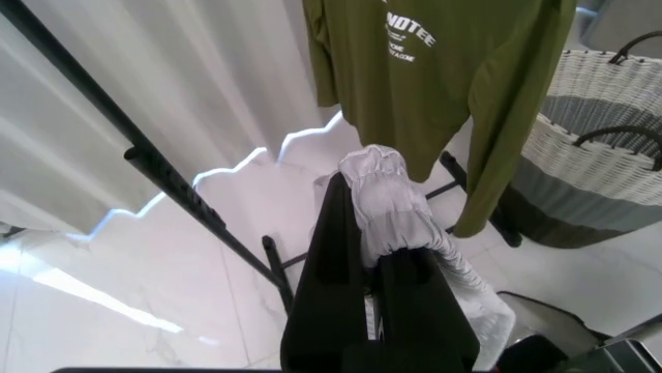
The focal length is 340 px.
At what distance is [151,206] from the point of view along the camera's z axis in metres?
1.364

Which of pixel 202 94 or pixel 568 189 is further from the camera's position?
pixel 202 94

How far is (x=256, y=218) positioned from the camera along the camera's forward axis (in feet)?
4.170

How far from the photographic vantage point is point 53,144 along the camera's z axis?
1054 millimetres

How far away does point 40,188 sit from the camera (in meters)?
1.142

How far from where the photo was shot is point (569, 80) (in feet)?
2.917

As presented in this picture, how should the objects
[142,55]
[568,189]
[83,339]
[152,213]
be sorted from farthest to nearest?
[152,213]
[83,339]
[142,55]
[568,189]

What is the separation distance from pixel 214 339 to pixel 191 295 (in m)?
0.177

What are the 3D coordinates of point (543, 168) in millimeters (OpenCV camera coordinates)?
(505, -45, 786)

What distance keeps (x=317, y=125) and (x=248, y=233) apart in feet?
1.712

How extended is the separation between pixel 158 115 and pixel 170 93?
104 millimetres

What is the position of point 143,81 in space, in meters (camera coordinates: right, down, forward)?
(-0.565, -0.324, 1.020)

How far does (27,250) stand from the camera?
4.448 feet

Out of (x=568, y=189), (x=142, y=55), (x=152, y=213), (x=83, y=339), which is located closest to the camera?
(x=568, y=189)

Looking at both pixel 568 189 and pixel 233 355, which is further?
pixel 233 355

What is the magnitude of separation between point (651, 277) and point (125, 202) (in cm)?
176.3

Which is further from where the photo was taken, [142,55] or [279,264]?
[279,264]

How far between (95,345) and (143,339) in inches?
6.59

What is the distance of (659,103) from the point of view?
820 mm

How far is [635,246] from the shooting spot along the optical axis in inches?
38.67

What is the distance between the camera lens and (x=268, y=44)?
108.3cm

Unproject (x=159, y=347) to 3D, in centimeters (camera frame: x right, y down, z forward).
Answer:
(-54.0, 51.2, 106.8)

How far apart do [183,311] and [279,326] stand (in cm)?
34.3
